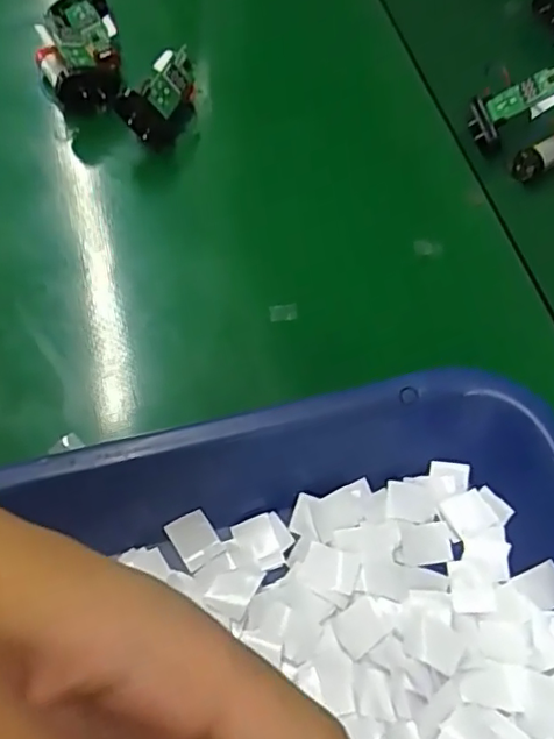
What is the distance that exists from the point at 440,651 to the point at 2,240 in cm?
26.3

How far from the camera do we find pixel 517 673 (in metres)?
0.22

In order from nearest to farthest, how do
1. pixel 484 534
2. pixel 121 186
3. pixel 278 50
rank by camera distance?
pixel 484 534, pixel 278 50, pixel 121 186

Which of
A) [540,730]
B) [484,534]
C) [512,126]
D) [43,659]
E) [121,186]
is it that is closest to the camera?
[43,659]

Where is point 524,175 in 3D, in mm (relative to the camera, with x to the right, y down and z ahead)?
(130, -102, 352)

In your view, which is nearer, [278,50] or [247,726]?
[247,726]

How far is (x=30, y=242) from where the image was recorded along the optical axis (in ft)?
1.04

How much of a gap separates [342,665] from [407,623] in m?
0.03

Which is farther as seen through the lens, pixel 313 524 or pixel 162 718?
pixel 313 524

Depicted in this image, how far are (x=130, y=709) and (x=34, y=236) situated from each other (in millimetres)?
250

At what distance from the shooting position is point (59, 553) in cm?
12.5

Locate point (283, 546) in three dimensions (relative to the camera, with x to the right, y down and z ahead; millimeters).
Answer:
(2, 66, 246)

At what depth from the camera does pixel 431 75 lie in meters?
0.68

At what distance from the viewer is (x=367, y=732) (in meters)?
0.21

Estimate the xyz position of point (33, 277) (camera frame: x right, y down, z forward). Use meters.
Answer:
(-0.112, -0.042, 0.312)

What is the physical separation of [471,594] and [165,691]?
0.15 m

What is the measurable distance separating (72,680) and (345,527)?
0.487 feet

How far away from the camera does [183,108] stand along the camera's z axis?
1.152 feet

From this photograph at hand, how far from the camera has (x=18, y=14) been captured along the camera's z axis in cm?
40.6

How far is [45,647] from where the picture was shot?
114 millimetres

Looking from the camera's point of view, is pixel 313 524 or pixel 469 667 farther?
pixel 313 524

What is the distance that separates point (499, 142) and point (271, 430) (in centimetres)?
22.0

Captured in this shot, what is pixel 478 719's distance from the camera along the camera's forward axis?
0.700ft
